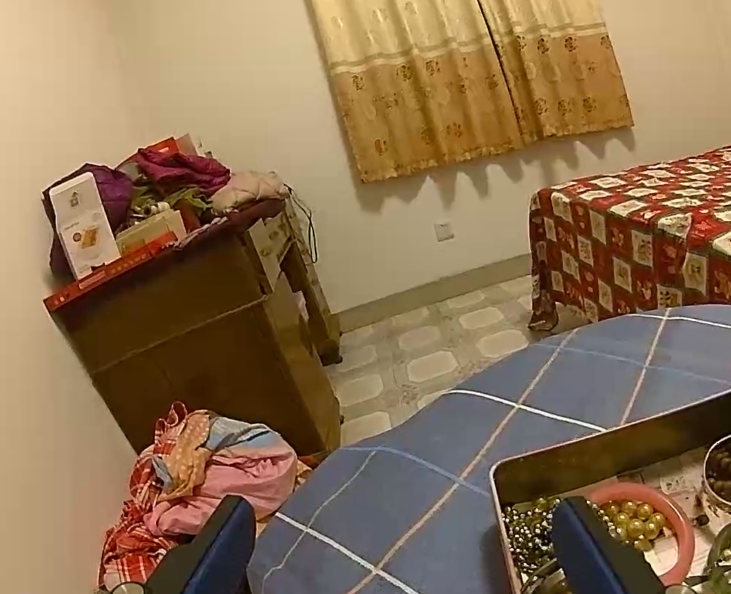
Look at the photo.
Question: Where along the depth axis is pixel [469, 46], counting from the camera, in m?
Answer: Its depth is about 1.946 meters.

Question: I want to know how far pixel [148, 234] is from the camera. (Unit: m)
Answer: I'd say 1.166 meters.

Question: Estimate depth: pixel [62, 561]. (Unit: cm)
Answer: Maybe 71.5 centimeters.

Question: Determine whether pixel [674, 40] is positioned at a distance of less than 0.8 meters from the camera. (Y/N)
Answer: N

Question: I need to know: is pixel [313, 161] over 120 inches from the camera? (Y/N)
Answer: N

